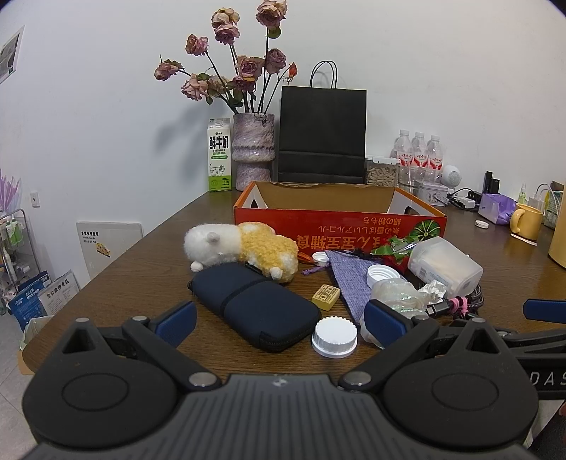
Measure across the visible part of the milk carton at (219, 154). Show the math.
Physical size ≈ 7.1 cm
Opposite edges: (207, 155), (230, 154)
Size in the image = √((230 − 207)² + (155 − 154)²) = 23 px
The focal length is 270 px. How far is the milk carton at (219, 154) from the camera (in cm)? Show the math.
Depth = focal length × physical size / size in the image = 270 × 7.1 / 23 = 83.3 cm
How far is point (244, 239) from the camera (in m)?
0.31
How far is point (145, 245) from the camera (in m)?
0.41
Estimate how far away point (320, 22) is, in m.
0.67
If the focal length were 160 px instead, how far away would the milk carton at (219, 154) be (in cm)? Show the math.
Depth = focal length × physical size / size in the image = 160 × 7.1 / 23 = 49.4 cm
